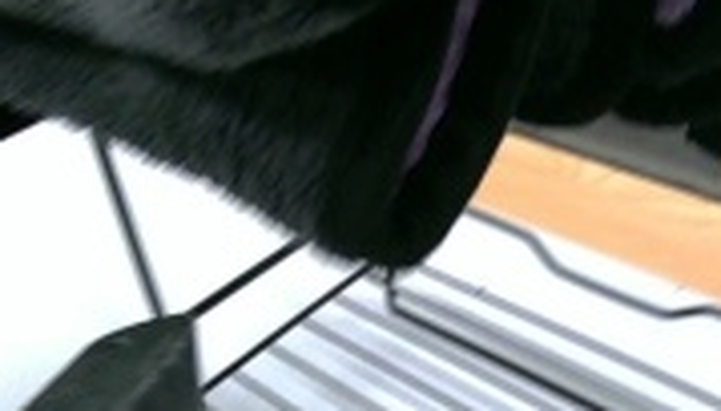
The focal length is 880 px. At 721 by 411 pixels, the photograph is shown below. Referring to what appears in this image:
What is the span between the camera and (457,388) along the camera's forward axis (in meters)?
0.34

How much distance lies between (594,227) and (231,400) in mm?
208

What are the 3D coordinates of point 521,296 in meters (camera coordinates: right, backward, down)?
(0.073, -0.386, 0.041)

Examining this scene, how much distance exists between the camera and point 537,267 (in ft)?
1.32

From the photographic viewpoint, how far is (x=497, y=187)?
1.598 ft

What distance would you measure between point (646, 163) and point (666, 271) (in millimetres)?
1172

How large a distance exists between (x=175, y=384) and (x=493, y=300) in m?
0.31

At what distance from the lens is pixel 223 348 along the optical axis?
381 millimetres

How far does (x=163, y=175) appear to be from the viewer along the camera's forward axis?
20.18 inches

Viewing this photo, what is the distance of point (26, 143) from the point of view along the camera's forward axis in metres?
0.56

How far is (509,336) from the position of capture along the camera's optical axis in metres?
0.36

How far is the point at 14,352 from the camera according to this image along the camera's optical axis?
0.40m

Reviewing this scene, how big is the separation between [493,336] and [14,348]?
213mm

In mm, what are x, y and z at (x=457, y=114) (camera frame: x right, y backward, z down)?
(12, -107, -11)

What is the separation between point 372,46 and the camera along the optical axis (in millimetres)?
103

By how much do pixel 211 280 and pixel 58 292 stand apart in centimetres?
7.4

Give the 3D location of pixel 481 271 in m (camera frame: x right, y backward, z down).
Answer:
(0.057, -0.403, 0.031)

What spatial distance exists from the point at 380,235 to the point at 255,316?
29.9 cm
